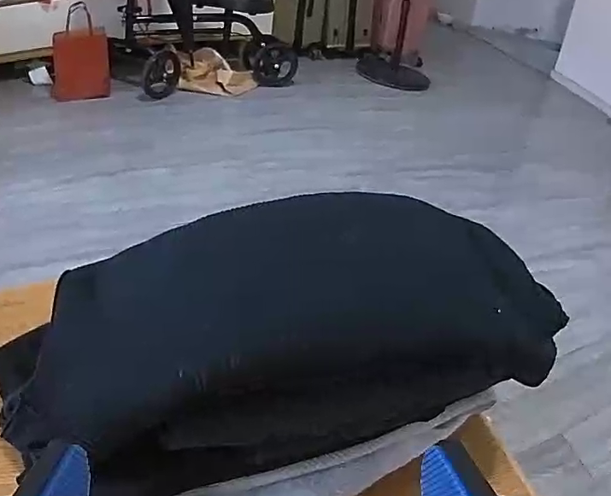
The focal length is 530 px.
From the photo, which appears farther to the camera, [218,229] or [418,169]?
[418,169]

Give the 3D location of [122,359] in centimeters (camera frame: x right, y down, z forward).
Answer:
(-10.6, 6.4, 28.9)

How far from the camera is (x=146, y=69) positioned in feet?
5.896

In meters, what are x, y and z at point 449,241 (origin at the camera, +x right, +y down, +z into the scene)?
(0.100, -0.006, 0.359)

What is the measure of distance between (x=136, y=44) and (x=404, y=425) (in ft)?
6.246

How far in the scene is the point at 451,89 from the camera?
2481mm

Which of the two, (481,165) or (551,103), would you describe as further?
(551,103)

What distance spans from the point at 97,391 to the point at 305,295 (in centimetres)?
13.4

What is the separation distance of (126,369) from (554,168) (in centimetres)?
205.2

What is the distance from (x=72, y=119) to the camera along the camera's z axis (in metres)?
1.679

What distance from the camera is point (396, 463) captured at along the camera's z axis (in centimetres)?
34.8

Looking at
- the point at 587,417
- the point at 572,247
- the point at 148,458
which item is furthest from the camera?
the point at 572,247

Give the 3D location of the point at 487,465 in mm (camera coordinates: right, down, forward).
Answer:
(160, 181, 408)

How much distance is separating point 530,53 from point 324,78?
2107mm

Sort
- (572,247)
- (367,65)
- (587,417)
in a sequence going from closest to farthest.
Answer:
(587,417), (572,247), (367,65)

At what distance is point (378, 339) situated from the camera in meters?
0.299

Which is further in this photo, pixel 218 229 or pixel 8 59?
pixel 8 59

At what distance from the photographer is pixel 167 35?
189.3 cm

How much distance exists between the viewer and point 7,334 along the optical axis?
1.450ft

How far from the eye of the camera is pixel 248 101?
196.2cm

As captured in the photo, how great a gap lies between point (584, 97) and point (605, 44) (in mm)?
398

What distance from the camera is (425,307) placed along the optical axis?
316 mm

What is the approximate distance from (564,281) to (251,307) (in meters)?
1.297
